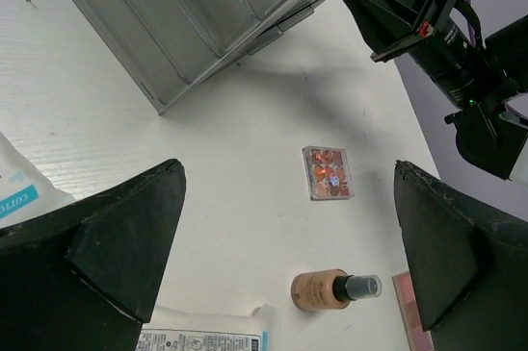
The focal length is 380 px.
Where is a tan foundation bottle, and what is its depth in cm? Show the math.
Location: (320, 290)
Edges: (335, 269), (337, 308)
Apparent size = √((337 − 335)² + (308 − 269)²) = 39 px
True size ≈ 3.5 cm
Distance = focal length × true size / apparent size = 380 × 3.5 / 39 = 34.1 cm
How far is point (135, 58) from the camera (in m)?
0.330
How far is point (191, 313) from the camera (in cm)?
28.2
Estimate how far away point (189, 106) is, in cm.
38.1
